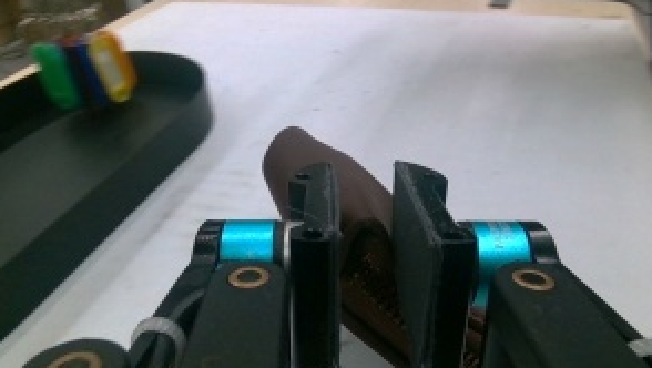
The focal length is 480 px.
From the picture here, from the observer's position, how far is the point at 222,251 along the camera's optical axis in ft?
0.29

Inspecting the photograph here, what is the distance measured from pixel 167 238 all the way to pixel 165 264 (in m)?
0.02

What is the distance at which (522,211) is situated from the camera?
244mm

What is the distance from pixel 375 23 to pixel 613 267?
0.34 meters

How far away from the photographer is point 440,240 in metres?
0.08

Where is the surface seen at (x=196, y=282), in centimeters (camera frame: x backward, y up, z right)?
(-8.0, -1.7, -2.2)

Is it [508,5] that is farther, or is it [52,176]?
[508,5]

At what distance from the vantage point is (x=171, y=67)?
37.2 centimetres

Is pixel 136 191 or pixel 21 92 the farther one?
pixel 21 92

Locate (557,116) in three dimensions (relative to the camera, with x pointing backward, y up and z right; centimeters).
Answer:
(-31.5, 4.4, 15.1)

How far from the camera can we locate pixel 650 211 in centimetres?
23.8

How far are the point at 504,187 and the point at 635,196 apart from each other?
6.5cm

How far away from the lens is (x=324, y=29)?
47.4 cm

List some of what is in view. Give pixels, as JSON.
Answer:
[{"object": "pouch", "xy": [318, 151]}]

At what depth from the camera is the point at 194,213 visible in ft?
0.86

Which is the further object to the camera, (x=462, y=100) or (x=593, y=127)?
(x=462, y=100)

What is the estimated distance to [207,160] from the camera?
30.3 centimetres

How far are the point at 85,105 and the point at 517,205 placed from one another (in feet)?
0.97
